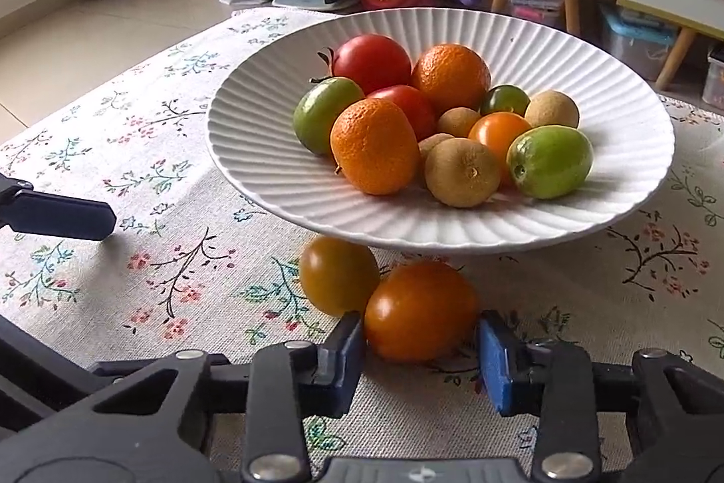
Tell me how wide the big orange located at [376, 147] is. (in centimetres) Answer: It's about 3.0 cm across.
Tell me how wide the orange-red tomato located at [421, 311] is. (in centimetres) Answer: It's about 3.5 cm across.
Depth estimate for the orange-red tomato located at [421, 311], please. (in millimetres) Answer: Roughly 144 mm from the viewpoint.
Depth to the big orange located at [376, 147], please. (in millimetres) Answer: Roughly 171 mm from the viewpoint.
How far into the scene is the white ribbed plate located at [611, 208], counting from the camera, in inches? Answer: The white ribbed plate located at [611, 208] sits about 6.1 in away.
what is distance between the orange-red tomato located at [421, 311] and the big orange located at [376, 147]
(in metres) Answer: Just about 0.060 m.
